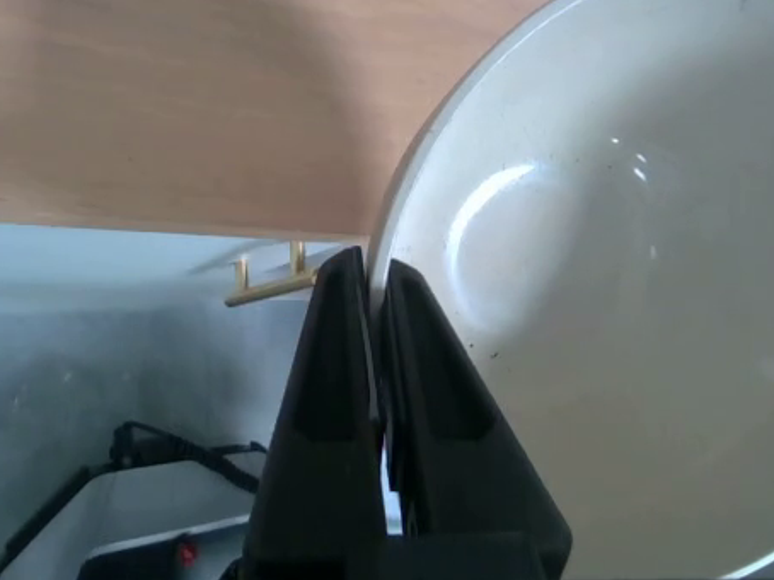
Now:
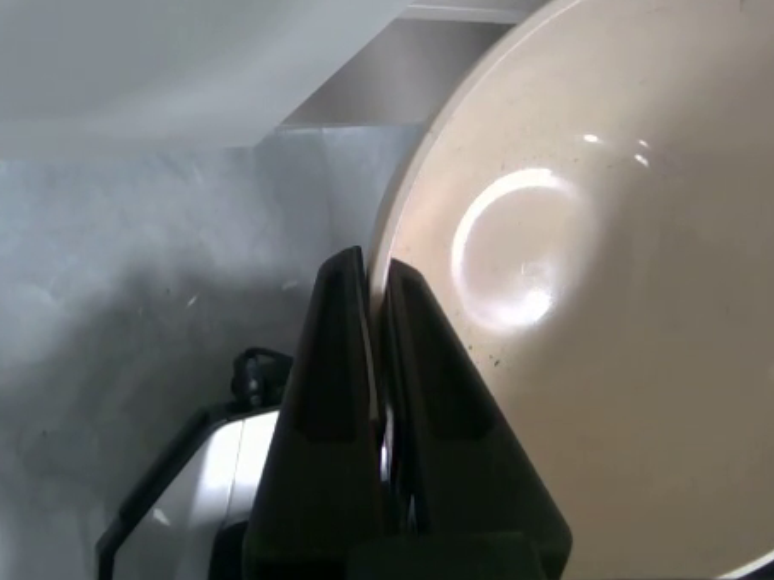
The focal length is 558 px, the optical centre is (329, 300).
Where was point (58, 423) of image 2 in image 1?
out of view
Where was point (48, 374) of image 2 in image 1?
out of view
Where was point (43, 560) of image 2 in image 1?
out of view
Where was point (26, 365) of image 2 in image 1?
out of view
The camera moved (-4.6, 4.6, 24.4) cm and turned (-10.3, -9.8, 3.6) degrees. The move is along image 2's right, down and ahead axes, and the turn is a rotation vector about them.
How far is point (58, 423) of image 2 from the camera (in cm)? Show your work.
Match in image 1: out of view, so can't triangulate
Depth by eye ≈ 68.0 cm
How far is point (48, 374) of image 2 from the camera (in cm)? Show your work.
Match in image 1: out of view, so can't triangulate
Depth by eye ≈ 66.7 cm
